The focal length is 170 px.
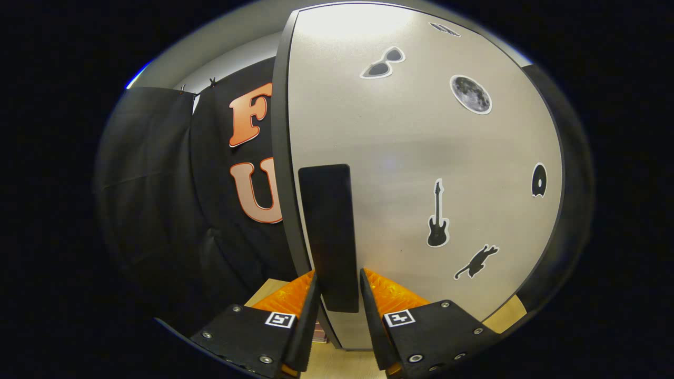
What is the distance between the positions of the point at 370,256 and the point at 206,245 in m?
0.752

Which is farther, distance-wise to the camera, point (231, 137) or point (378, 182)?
point (231, 137)

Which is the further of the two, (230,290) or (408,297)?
(230,290)

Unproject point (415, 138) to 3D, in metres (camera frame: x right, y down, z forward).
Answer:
(0.058, -0.047, 0.111)

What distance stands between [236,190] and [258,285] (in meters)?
0.500

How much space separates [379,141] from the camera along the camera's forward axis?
0.385ft

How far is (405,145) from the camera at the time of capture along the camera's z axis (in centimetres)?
11.4

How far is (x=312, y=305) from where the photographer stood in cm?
8.8

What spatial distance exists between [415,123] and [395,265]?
0.458 feet

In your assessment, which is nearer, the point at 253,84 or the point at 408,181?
the point at 408,181

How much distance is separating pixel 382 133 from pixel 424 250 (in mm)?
117

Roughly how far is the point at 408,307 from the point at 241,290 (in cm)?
89.5

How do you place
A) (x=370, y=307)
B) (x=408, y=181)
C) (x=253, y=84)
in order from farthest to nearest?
(x=253, y=84) > (x=408, y=181) > (x=370, y=307)

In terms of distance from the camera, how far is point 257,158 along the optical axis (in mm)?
536

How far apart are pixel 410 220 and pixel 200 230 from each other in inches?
30.45

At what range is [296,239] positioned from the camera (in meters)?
0.141

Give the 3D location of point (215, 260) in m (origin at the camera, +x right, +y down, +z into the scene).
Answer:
(-0.559, 0.346, 0.555)

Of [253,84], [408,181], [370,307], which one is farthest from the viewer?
[253,84]

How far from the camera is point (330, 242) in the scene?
0.105 m

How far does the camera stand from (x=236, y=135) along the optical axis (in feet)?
1.692

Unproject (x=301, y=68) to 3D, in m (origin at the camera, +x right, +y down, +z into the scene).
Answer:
(-0.034, -0.131, 0.111)

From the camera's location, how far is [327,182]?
0.315ft

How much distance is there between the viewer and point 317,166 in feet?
0.316
